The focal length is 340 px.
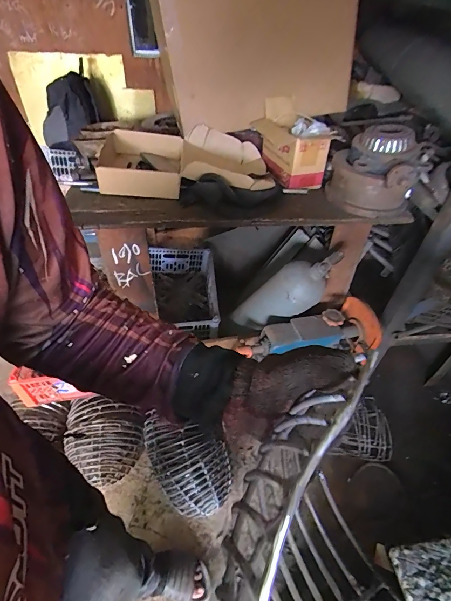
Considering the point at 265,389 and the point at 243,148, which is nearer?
the point at 265,389

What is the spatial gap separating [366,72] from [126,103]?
1.092 meters

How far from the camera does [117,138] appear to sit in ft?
3.402

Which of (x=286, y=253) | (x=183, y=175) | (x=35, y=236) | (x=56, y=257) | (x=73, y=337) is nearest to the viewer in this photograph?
(x=35, y=236)

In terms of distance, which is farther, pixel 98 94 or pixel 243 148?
pixel 98 94

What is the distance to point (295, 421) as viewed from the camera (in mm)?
226

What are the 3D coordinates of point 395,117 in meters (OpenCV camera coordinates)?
(0.671, -0.723, 1.336)

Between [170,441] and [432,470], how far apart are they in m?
0.844

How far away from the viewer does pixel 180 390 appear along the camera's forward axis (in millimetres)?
300

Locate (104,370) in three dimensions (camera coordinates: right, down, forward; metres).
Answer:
(-0.108, 0.063, 0.304)

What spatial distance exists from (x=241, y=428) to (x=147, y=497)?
0.961m

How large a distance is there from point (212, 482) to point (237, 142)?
1036mm

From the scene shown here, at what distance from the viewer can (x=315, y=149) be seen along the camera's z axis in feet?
2.926

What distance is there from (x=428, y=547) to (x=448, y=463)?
1023mm

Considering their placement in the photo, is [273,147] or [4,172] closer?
[4,172]

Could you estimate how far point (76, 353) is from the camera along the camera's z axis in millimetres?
304

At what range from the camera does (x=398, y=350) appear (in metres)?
1.442

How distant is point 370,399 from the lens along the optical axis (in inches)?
48.64

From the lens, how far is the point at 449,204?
816 mm

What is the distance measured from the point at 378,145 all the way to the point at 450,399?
1043 millimetres

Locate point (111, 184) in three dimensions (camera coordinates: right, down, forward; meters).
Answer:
(-0.294, -0.298, 0.872)

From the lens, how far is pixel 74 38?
1.366 m

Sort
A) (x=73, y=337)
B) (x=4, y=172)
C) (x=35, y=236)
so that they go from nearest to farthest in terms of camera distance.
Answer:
(x=4, y=172) < (x=35, y=236) < (x=73, y=337)
